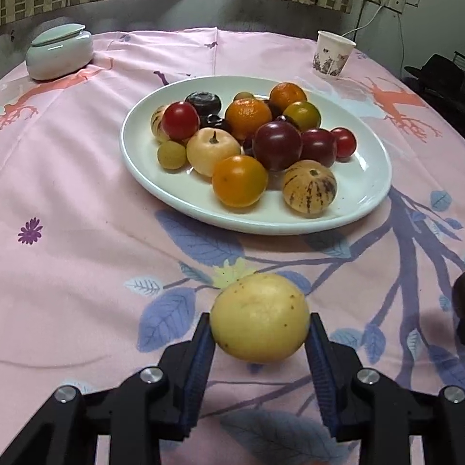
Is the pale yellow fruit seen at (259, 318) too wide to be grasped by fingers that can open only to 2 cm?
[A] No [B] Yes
B
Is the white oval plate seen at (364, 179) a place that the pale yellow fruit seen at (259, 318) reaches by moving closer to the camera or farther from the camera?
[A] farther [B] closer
A
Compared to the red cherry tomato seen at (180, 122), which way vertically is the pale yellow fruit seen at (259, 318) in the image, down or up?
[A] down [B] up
A
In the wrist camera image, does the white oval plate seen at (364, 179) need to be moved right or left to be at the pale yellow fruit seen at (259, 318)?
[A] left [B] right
A
